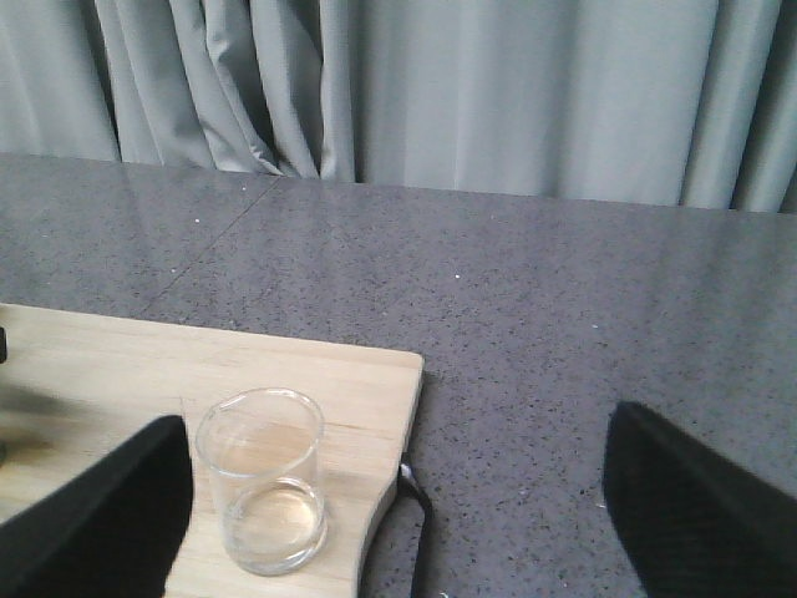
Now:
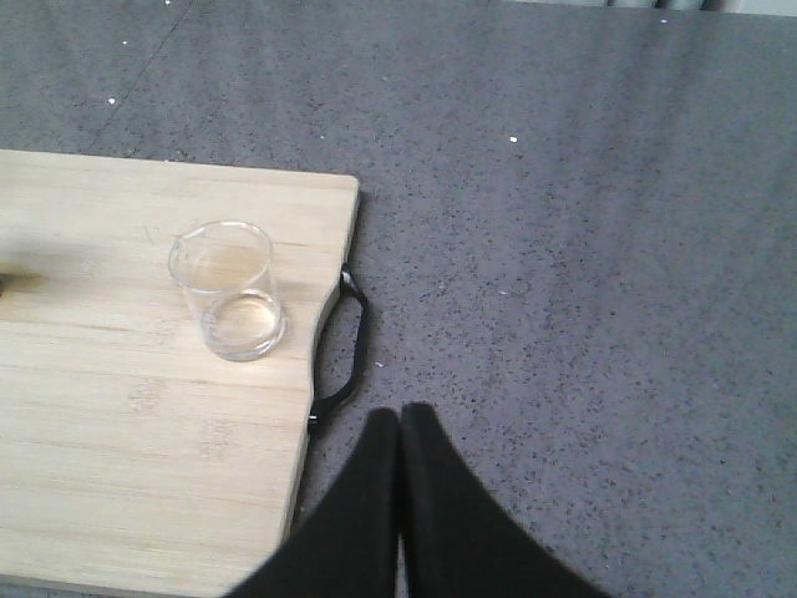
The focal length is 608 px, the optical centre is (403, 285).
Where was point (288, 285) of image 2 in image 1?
[335, 477]
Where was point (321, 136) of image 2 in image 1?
[384, 313]
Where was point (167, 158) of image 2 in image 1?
[219, 327]
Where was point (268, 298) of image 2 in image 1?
[310, 491]
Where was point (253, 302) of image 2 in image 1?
[291, 495]
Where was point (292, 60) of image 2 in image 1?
[358, 241]
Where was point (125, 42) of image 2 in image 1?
[197, 221]
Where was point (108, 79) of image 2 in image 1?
[175, 251]
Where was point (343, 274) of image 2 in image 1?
[401, 467]
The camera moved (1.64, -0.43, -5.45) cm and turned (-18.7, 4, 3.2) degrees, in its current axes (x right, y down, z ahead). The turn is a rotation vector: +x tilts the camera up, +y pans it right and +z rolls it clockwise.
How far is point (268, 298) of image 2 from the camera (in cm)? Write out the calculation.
Match in image 1: (310, 491)
Lens distortion: small
With the camera's turn undone = (310, 491) rotated by (18.7, -4, -3.2) degrees = (278, 292)
Parallax in x = 278 - 268 = 10 px
Pixels from centre = 278 - 403 = -125 px
Depth = (focal length · move right - pixels from centre · move ahead) / parallax = (608 · 1.64 - (-125) · (-5.45)) / 10 = (997.12 - 681.25) / 10 = 315.87 / 10 = 31.6 cm
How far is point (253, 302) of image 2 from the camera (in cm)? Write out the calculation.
Match in image 1: (291, 495)
Lens distortion: small
With the camera's turn undone = (291, 495) rotated by (18.7, -4, -3.2) degrees = (260, 297)
Parallax in x = 260 - 253 = 7 px, too small to triangulate
Depth by eye ≈ 32.1 cm
